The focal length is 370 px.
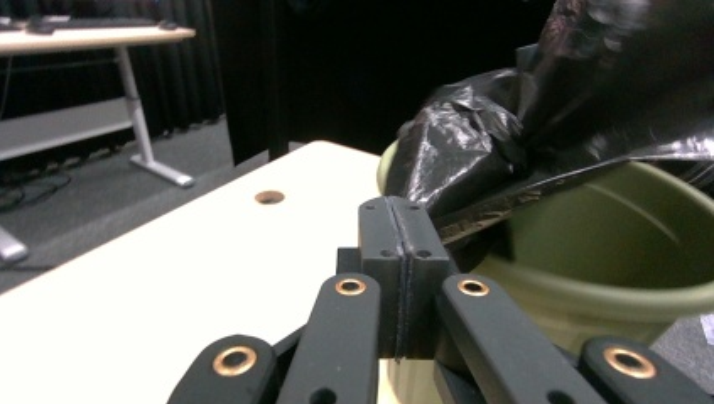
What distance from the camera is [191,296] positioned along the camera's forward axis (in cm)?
40.1

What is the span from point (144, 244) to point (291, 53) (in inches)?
55.59

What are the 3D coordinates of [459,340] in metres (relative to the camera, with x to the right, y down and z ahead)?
(0.018, 0.025, 0.065)

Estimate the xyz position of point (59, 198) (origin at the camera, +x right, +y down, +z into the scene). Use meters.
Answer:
(-1.432, -0.016, 1.749)

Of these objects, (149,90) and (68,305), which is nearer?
(68,305)

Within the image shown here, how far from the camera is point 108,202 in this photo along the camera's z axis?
68.48 inches

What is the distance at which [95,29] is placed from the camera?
148.6 centimetres

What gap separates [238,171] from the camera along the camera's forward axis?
2041mm

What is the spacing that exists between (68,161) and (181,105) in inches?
28.70

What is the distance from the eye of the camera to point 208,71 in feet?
8.313

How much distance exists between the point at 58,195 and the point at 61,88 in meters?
0.539

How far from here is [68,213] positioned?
1.644 metres

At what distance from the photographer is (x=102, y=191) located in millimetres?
1815

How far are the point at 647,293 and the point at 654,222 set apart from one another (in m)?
0.139

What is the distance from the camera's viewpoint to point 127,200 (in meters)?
1.766

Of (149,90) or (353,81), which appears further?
(149,90)

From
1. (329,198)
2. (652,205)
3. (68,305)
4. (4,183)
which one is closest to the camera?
(652,205)

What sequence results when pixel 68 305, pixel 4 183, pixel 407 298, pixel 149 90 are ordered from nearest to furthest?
pixel 407 298
pixel 68 305
pixel 4 183
pixel 149 90

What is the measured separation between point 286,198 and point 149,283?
235 mm

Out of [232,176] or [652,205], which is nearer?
[652,205]

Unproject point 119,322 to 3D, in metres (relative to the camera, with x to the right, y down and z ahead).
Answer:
(-0.240, 0.121, 0.366)

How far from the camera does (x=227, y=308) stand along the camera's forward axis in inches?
15.31

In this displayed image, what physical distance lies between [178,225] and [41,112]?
189.4 centimetres
